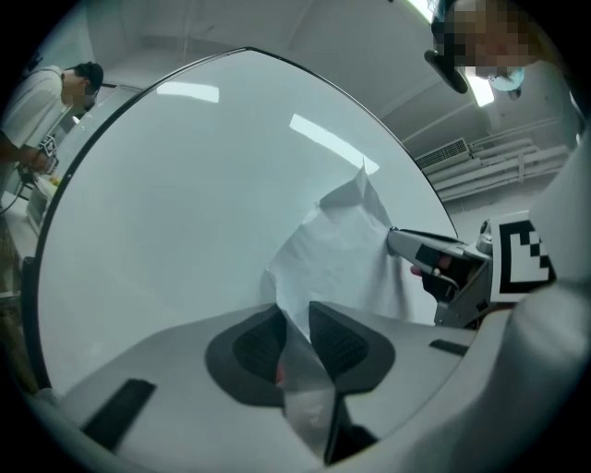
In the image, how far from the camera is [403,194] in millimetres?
233

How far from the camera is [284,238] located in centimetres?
11.8

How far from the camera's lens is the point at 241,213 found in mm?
107

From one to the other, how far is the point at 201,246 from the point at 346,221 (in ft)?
0.452

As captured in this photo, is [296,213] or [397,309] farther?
[397,309]

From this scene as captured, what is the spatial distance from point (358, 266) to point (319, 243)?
5.2 cm

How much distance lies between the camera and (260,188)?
0.118 meters

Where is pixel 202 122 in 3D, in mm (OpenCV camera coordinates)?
(-99, -119, 106)

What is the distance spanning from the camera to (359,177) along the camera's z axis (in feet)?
0.564

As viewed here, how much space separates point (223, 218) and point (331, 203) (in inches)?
4.22

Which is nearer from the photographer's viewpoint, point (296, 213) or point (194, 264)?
point (194, 264)

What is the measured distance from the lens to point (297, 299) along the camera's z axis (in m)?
0.115

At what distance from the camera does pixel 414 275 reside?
0.624 feet

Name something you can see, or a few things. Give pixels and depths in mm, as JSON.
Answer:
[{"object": "paper", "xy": [343, 254], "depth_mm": 138}]

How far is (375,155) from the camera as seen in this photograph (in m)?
0.221

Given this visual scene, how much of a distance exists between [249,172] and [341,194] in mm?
100

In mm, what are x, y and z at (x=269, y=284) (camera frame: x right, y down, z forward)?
(-24, 42, 116)

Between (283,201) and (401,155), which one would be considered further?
(401,155)
